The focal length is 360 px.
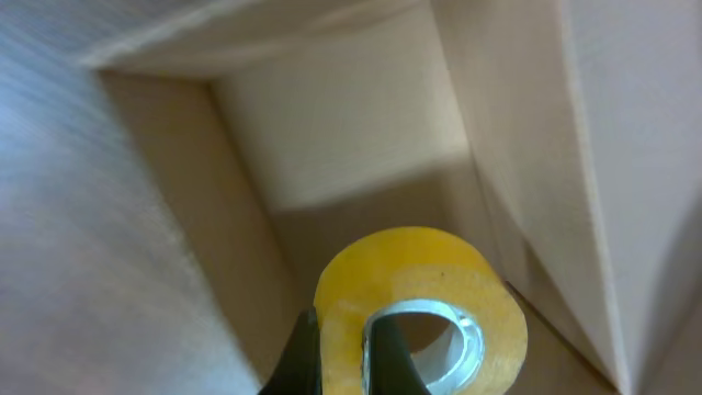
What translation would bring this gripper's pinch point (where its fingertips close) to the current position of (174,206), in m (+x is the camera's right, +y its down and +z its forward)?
(-0.058, -0.031, 0.024)

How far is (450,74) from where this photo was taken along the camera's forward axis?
0.203 metres

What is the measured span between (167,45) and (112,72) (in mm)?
19

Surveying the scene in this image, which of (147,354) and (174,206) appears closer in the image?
(174,206)

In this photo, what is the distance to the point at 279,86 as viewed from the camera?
201 millimetres

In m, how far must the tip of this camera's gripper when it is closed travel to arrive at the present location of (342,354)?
0.009

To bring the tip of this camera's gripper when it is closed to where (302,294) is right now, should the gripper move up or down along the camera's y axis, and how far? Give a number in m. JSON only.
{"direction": "down", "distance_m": 0.029}

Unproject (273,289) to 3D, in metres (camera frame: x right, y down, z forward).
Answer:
(-0.039, 0.048, 0.185)

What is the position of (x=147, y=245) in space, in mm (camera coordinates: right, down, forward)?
(-127, 31, 224)

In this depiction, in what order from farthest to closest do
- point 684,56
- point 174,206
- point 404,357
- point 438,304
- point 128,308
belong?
point 128,308 > point 684,56 > point 174,206 > point 438,304 > point 404,357

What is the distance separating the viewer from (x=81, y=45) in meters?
0.190

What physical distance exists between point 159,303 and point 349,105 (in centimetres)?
17.9

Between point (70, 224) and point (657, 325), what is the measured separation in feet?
1.043

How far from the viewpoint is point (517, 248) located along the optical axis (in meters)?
0.204

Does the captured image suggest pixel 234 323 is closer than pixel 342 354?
No

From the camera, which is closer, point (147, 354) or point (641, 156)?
point (641, 156)

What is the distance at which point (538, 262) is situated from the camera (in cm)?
18.2

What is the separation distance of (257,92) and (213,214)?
0.086 meters

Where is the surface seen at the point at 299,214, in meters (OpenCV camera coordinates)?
(-0.030, 0.011, 0.221)

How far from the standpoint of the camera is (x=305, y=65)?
19.9cm

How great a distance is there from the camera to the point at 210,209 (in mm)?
145

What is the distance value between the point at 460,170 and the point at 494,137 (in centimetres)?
4.0

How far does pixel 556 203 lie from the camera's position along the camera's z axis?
5.73 inches

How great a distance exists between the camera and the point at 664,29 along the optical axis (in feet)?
0.459

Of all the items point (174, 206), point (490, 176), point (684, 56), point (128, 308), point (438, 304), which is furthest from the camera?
point (128, 308)

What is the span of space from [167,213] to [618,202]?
159 mm

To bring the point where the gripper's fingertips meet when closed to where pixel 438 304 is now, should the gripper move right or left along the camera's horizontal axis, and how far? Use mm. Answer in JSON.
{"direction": "right", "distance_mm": 22}
